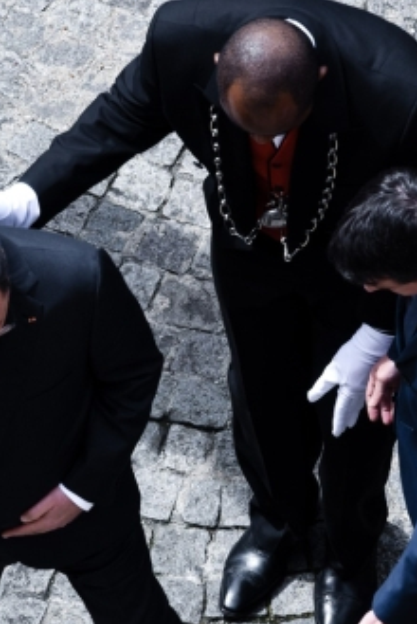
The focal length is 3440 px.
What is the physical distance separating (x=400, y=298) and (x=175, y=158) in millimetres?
4686

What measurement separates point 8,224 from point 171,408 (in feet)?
10.5

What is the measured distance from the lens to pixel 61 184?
33.8 ft

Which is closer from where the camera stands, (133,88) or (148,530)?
(133,88)

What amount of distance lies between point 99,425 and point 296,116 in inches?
44.6

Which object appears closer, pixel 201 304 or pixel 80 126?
pixel 80 126

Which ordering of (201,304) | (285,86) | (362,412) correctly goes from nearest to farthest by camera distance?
(285,86) < (362,412) < (201,304)

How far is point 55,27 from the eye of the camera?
48.5ft

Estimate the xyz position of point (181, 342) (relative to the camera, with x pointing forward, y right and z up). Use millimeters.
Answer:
(13250, -106, -117)

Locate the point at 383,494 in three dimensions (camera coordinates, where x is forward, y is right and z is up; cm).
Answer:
(1165, 59, -62)

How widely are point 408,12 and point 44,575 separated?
11.7 feet

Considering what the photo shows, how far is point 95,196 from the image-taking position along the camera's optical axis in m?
14.0

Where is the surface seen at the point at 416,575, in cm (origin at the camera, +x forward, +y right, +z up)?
(915, 55, -70)

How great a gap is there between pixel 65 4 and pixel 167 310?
6.63 ft

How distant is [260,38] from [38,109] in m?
5.47

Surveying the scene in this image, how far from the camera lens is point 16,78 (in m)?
14.5

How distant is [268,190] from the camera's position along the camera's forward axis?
392 inches

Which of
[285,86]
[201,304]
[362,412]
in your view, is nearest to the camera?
[285,86]

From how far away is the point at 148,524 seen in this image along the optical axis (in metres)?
12.5

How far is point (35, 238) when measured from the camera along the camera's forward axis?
9.20 meters

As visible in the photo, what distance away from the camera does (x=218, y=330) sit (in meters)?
13.3

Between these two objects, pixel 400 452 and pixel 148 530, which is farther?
pixel 148 530

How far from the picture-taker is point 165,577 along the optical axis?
12.3 metres
